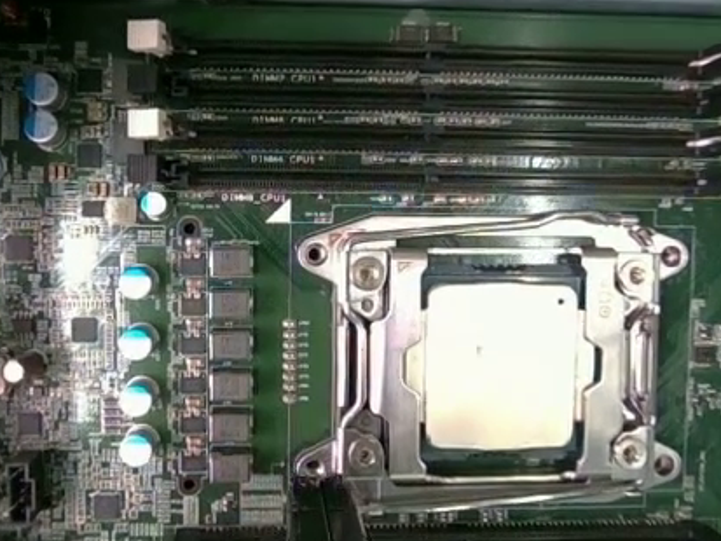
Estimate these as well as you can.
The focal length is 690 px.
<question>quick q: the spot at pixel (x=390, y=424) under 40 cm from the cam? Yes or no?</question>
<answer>Yes</answer>
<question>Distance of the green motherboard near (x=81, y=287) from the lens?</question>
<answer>The distance from the camera to the green motherboard near (x=81, y=287) is 17.2 cm.</answer>
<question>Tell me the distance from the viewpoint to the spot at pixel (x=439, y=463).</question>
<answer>By my estimate, the spot at pixel (x=439, y=463) is 18.5 cm from the camera.</answer>
